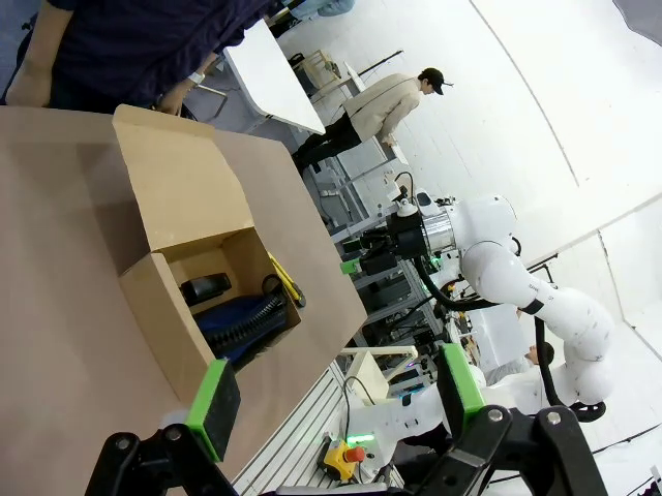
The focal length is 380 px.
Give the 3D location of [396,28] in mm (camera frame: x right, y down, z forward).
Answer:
(761, -2615, 3760)

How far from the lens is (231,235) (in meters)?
0.59

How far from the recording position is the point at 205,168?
0.56 m

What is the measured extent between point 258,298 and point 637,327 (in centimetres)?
435.9

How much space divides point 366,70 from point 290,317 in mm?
3710

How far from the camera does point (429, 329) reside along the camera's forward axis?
2.53 meters

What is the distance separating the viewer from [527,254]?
374.0 cm

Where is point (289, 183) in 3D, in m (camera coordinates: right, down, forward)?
(-0.115, -0.194, 1.015)

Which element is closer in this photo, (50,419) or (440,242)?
(50,419)

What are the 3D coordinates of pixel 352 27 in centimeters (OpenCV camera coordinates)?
(25.5, -272.8, 394.3)

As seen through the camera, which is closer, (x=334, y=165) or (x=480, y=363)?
(x=480, y=363)

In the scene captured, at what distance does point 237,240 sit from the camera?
63.4cm

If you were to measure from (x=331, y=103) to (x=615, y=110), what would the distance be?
10.611 ft

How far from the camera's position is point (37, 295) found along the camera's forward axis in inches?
12.73

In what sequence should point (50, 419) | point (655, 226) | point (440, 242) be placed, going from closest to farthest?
point (50, 419)
point (440, 242)
point (655, 226)

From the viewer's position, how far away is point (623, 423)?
208.9 centimetres

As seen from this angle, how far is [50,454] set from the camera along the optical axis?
25.8cm

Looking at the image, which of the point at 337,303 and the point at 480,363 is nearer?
the point at 337,303

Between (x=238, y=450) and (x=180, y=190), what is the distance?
0.38 meters

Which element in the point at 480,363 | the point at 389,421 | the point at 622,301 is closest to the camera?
the point at 389,421

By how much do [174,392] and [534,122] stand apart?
4.16 metres

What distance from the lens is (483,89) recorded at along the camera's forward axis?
3584 millimetres

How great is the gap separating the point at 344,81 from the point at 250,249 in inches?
131.04
